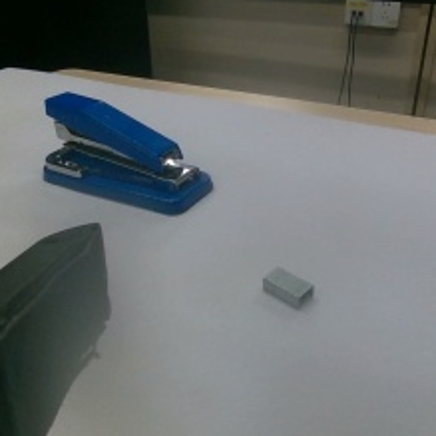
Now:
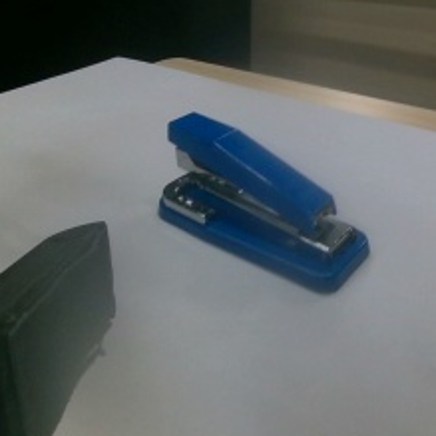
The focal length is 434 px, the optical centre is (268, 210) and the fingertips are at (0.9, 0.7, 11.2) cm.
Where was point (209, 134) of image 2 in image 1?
[79, 105]
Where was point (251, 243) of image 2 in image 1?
[117, 186]
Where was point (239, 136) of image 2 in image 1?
[106, 106]
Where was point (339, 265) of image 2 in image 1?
[184, 193]
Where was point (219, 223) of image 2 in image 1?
[93, 177]
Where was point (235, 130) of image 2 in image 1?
[102, 103]
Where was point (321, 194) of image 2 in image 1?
[166, 141]
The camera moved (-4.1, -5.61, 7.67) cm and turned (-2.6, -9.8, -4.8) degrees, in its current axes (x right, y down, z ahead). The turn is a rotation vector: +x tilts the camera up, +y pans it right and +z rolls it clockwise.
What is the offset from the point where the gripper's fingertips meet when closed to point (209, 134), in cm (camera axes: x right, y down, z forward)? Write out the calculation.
Match in image 1: (79, 105)
Lens distortion: small
Without the rotation = (79, 105) rotated by (2.6, 9.8, 4.8) degrees = (170, 78)
Disparity in y = 78 - 134 = -56 px
Pixels from centre = 78 - 210 = -132 px
Depth = (focal length * move down - pixels from centre * move ahead) / disparity = (434 * (-5.61) - (-132) * 7.67) / (-56) = (-2434.74 - (-1012.44)) / (-56) = -1422.3 / (-56) = 25.4 cm
Right of the camera = (x - centre x) * depth / focal length = (209 - 268) * 25.4 / 434 = -3.5 cm
Down from the camera = (y - centre y) * depth / focal length = (134 - 210) * 25.4 / 434 = -4.4 cm
Offset = (right, down, depth) - fingertips = (-3.5, -4.4, 25.4) - (0.9, 0.7, 11.2) = (-4.4, -5.1, 14.2) cm
Between the fingers? no
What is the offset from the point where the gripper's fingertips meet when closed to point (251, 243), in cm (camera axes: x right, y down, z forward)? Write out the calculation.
Match in image 1: (117, 186)
Lens distortion: small
Without the rotation = (117, 186) rotated by (2.6, 9.8, 4.8) degrees = (199, 159)
Disparity in y = 159 - 243 = -84 px
Pixels from centre = 159 - 210 = -51 px
Depth = (focal length * move down - pixels from centre * move ahead) / disparity = (434 * (-5.61) - (-51) * 7.67) / (-84) = (-2434.74 - (-391.17)) / (-84) = -2043.57 / (-84) = 24.3 cm
Right of the camera = (x - centre x) * depth / focal length = (251 - 268) * 24.3 / 434 = -1.0 cm
Down from the camera = (y - centre y) * depth / focal length = (243 - 210) * 24.3 / 434 = 1.8 cm
Offset = (right, down, depth) - fingertips = (-1.0, 1.8, 24.3) - (0.9, 0.7, 11.2) = (-1.9, 1.1, 13.1) cm
Between the fingers? no
